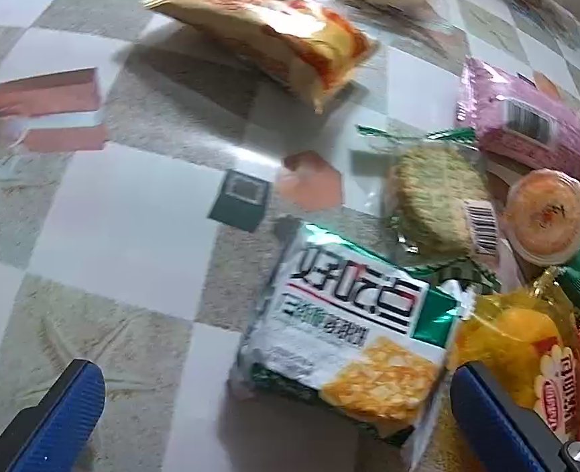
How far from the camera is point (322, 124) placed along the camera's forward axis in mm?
190

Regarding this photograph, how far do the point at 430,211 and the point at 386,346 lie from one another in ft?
0.209

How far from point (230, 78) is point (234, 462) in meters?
0.165

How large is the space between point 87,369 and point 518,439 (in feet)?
0.364

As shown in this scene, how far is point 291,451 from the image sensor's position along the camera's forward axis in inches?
5.10

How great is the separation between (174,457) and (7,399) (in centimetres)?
6.3

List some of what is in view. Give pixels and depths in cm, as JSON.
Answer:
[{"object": "white-and-green cracker packet", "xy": [350, 329], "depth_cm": 12.3}, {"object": "orange bag", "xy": [269, 32], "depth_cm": 16.1}]

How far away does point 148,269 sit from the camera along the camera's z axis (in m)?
0.142

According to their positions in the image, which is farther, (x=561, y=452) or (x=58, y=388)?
(x=58, y=388)

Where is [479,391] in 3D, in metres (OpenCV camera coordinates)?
(0.050, 0.040, 0.094)

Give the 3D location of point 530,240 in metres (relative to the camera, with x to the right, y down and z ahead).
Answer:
(0.123, 0.002, 0.186)

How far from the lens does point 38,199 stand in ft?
0.459

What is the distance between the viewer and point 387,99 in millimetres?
210

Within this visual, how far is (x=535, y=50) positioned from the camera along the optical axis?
0.298m

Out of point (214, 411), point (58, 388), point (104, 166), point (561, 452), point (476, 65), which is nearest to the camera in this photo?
point (561, 452)

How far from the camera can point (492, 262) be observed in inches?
6.97

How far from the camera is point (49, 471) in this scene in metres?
0.070

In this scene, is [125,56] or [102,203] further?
[125,56]
